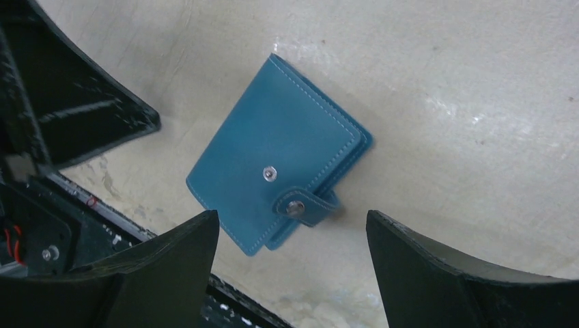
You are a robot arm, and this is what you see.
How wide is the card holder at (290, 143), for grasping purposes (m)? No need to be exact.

~0.09 m.

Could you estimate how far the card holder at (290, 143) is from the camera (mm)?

~169 mm.

